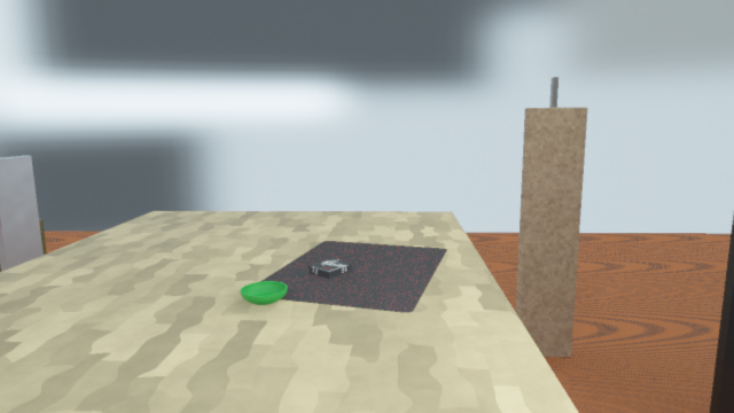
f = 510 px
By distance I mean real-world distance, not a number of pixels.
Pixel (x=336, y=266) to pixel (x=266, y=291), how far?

18 centimetres.

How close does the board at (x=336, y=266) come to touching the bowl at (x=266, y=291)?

13 centimetres.

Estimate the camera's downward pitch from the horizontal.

10 deg.

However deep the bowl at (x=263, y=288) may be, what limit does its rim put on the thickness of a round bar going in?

8 centimetres.

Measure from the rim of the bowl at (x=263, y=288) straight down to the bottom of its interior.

2 centimetres.

